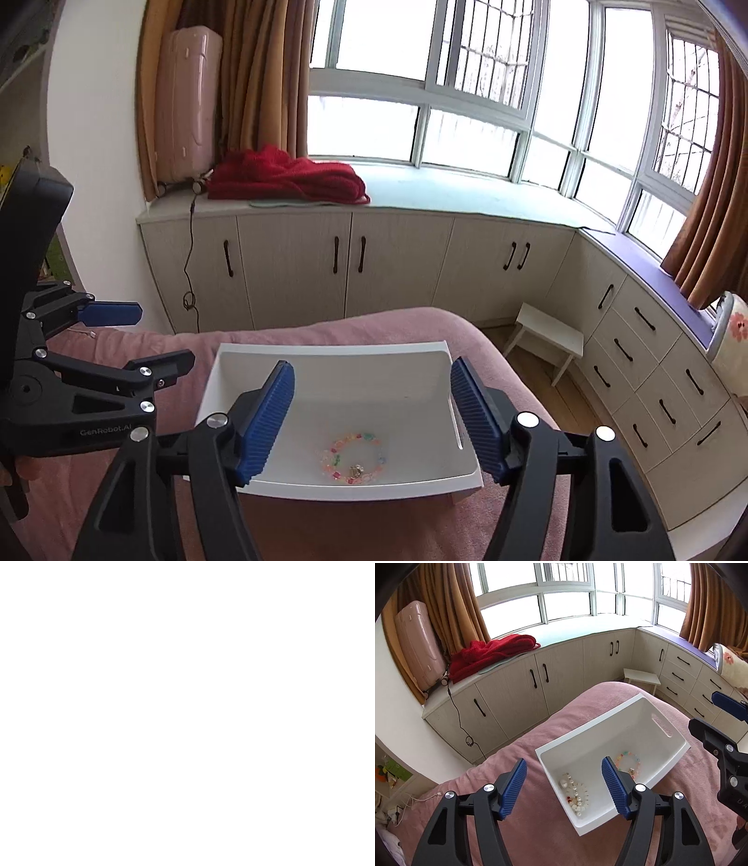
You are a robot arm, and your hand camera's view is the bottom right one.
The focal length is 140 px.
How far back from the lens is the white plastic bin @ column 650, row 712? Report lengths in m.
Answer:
0.315
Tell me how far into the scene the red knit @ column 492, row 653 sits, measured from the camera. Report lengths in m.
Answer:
0.619
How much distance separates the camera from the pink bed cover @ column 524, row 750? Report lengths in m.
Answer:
0.396
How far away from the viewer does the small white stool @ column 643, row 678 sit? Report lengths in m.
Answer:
1.094
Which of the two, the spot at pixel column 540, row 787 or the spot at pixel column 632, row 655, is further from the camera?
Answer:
spot at pixel column 632, row 655
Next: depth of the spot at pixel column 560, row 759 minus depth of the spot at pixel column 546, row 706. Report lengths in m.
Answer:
-0.690
